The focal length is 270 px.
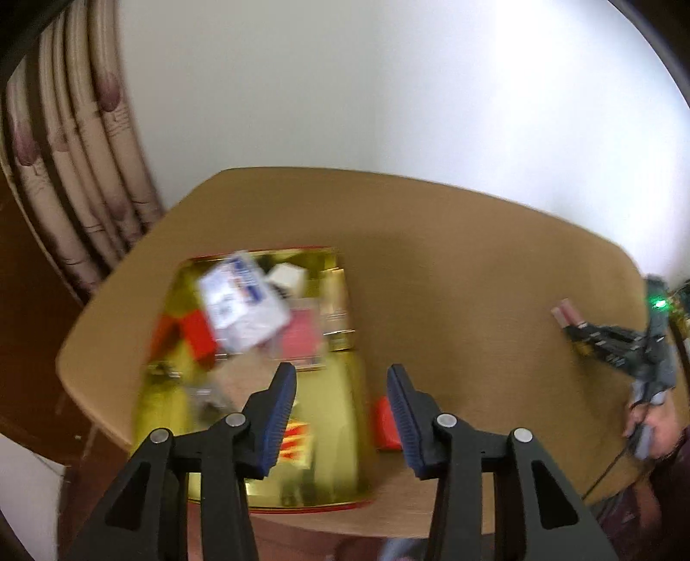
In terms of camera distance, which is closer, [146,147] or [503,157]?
[503,157]

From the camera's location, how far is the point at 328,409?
22.2 centimetres

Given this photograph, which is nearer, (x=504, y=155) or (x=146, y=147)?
(x=504, y=155)

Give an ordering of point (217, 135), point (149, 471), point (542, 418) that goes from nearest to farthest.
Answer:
point (149, 471) < point (542, 418) < point (217, 135)

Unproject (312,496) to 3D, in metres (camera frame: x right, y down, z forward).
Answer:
(-0.024, 0.162, 0.174)

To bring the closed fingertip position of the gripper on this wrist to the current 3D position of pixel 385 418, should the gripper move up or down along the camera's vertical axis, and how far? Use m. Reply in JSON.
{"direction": "down", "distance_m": 0.066}

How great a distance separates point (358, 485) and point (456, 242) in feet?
1.18

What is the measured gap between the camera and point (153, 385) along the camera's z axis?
21.4cm

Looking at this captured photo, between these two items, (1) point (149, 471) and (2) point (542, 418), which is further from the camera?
(2) point (542, 418)

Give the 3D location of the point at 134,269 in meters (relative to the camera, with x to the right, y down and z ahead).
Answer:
(-0.339, -0.049, 0.332)

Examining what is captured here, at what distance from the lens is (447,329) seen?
28.5 cm

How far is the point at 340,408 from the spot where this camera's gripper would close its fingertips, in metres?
0.11

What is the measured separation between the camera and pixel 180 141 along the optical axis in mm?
560

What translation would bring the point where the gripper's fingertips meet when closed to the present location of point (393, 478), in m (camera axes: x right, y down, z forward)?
(0.043, 0.115, 0.051)

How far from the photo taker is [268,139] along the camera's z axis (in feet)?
1.77

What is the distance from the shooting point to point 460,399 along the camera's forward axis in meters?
0.24

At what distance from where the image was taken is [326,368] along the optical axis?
0.808 feet

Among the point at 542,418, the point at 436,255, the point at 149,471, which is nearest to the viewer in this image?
the point at 149,471

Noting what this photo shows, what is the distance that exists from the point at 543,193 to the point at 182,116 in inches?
37.20

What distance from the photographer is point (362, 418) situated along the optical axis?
0.706ft

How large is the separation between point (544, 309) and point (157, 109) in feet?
3.37

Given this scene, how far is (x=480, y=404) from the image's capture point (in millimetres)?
232

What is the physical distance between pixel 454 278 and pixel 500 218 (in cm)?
24.3

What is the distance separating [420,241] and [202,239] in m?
0.34

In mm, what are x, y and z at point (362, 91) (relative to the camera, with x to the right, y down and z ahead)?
(42, -425, 414)

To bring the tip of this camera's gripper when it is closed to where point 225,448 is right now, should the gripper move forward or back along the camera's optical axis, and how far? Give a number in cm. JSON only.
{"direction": "back", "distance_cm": 6.8}

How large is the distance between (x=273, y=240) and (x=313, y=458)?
0.946ft
